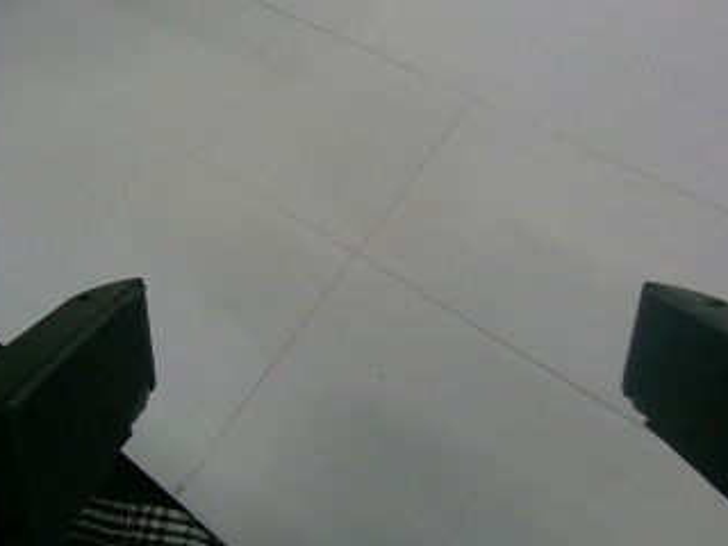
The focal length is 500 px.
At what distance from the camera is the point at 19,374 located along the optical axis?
0.061m

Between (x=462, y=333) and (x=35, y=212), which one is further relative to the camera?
(x=35, y=212)

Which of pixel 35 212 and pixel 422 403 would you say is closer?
pixel 422 403

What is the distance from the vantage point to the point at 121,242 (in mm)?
206

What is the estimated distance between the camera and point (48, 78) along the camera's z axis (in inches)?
9.57

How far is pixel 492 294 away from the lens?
19.0 cm

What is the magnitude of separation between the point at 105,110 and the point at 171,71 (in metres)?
0.037

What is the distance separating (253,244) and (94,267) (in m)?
0.068

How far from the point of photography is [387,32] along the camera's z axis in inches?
9.62

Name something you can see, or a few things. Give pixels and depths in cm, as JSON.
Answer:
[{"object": "bare white table", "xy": [494, 171], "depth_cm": 21.1}]

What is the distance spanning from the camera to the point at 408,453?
0.556 feet

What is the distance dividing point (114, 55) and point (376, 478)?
0.782 ft

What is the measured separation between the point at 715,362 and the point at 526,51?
0.200m

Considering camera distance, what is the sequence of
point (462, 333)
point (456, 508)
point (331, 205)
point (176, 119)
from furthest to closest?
point (176, 119) > point (331, 205) > point (462, 333) > point (456, 508)

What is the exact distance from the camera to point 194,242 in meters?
0.204

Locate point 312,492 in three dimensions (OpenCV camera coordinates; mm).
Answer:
(-17, 74, 166)

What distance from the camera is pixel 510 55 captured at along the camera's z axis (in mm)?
235

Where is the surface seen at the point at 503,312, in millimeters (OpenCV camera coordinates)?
(52, 15, 187)
